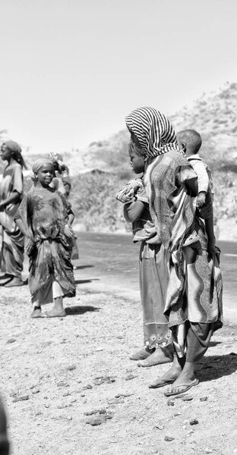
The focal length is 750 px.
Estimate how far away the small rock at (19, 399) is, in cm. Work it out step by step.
Edge pixels: (12, 400), (29, 397)
Actual size ~ 13.0 cm
Size in the image = sqrt((29 - 12)**2 + (400 - 397)**2) = 17 px
Distance from the camera = focal length * actual size / size in the image = 750 * 13.0 / 17 = 573.5 cm
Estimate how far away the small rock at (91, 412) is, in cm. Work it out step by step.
Edge pixels: (84, 414), (99, 410)
Actual size ~ 10.6 cm
Size in the image = sqrt((99 - 84)**2 + (414 - 410)**2) = 16 px
Distance from the camera = focal length * actual size / size in the image = 750 * 10.6 / 16 = 496.9 cm
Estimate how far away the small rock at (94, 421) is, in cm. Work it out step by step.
Edge pixels: (86, 423), (105, 416)
Actual size ~ 13.1 cm
Size in the image = sqrt((105 - 86)**2 + (423 - 416)**2) = 20 px
Distance from the camera = focal length * actual size / size in the image = 750 * 13.1 / 20 = 491.2 cm
